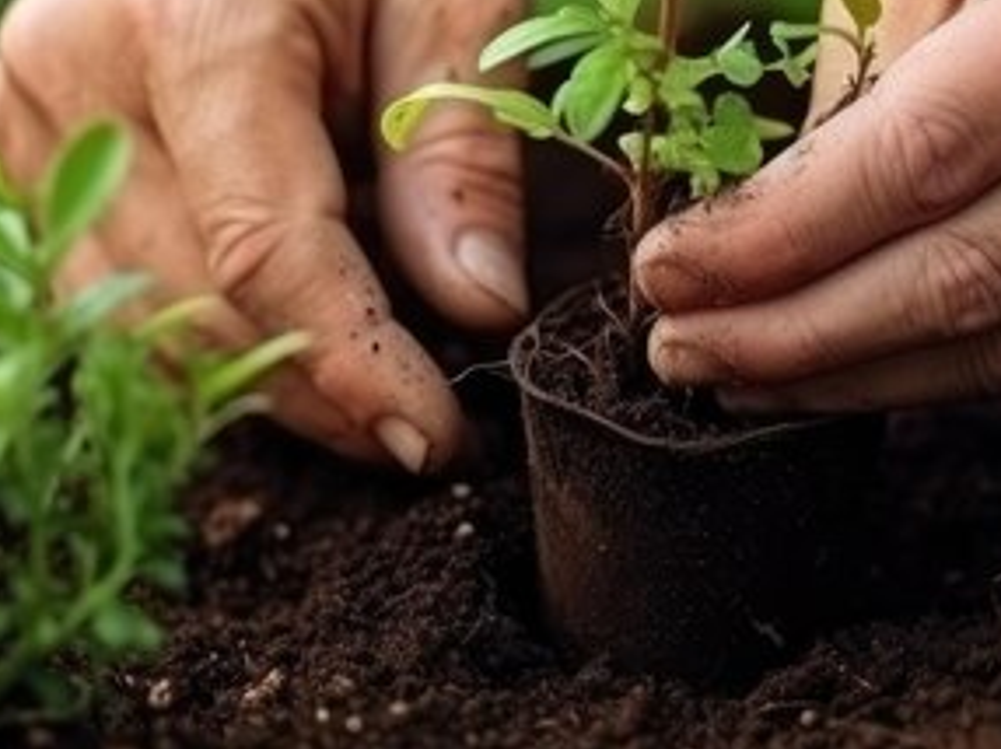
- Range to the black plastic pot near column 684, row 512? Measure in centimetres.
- The estimated depth of the black plastic pot near column 684, row 512 from the camera is 86.7cm.
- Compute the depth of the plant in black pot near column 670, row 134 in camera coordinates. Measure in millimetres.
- From the viewpoint of this photo, the plant in black pot near column 670, row 134 is 849mm away.
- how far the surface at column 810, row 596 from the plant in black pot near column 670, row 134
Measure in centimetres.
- The plant in black pot near column 670, row 134 lies at a distance from the surface at column 810, row 596 of about 9.6cm.
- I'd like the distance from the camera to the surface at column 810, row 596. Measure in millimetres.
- The estimated depth of the surface at column 810, row 596 from the camera is 885mm.
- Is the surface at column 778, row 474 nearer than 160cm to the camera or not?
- yes
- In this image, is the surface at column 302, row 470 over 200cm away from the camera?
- no
